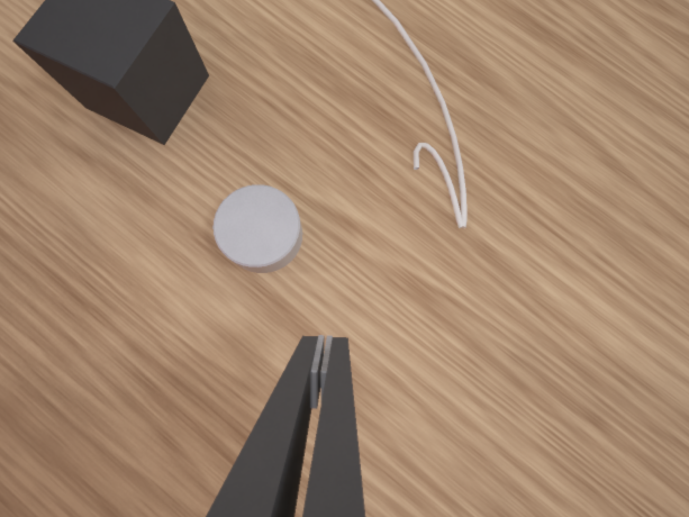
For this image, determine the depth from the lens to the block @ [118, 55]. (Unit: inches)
6.9 in
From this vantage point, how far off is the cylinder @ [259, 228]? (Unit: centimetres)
19.6 cm
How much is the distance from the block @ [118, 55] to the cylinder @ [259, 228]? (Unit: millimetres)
105 mm
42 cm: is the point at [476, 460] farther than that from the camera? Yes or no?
No
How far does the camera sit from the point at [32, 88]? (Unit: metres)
0.231 m
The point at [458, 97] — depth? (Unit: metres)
0.243 m
